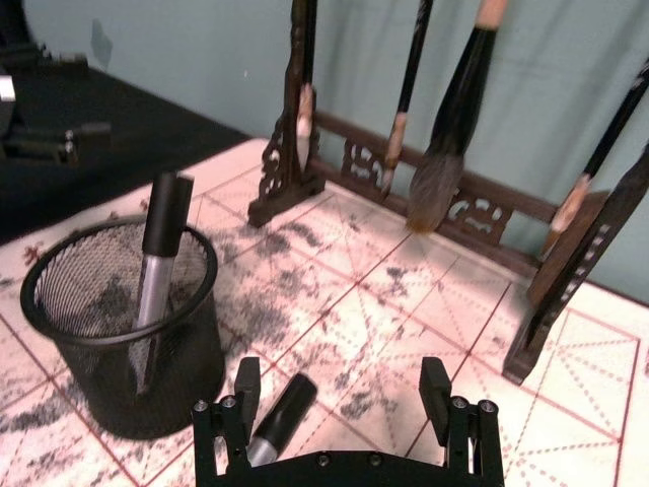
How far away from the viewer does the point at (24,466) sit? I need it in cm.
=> 21.0 cm.
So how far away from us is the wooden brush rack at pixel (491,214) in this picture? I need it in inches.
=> 11.0 in.
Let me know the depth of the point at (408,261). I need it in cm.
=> 35.9 cm.
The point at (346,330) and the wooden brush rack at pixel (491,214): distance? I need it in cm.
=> 13.3 cm.
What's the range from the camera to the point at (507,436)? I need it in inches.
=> 9.5 in.
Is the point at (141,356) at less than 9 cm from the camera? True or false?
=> False.
